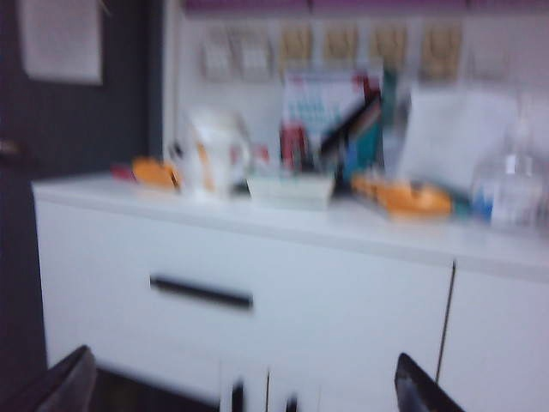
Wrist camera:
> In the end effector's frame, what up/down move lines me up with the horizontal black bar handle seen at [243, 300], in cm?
27.9 cm down
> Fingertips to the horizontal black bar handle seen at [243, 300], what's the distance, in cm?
approx. 40.7 cm
